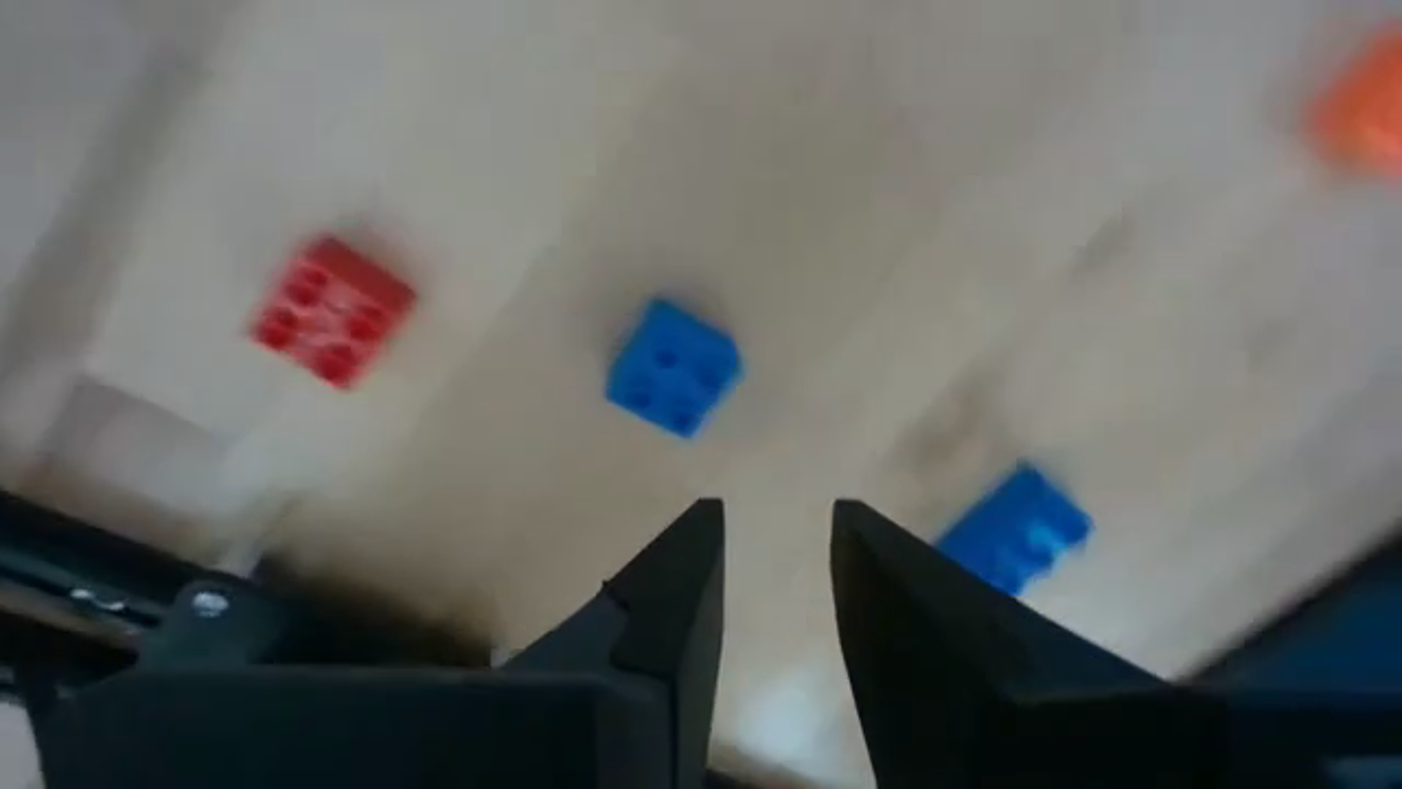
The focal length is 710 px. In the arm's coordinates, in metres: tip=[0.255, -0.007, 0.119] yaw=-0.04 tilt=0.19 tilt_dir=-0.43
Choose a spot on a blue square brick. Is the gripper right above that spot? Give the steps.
Blue square brick: pixel (671, 367)
Going straight down, the gripper lands at: (671, 301)
Error right in the picture: about -0.002 m
Error up in the picture: about -0.017 m
Picture right, in the arm's axes = (cos(yaw), sin(yaw)) = (cos(-0.04), sin(-0.04)) = (0.999, -0.040)
Picture up, in the arm's axes = (-sin(yaw), cos(yaw)) = (0.040, 0.999)
Move = error right * picture right + error up * picture up = -0.002 * (0.999, -0.040) + (-0.017) * (0.040, 0.999) = (-0.003, -0.017) m
New position = tip + move = (0.255, -0.007) + (-0.003, -0.017) = (0.252, -0.024) m
Distance to move = sqrt((-0.003)^2 + (-0.017)^2) = 0.017 m
Lined up (within 0.02 m)? 0.017 < 0.02, so yes
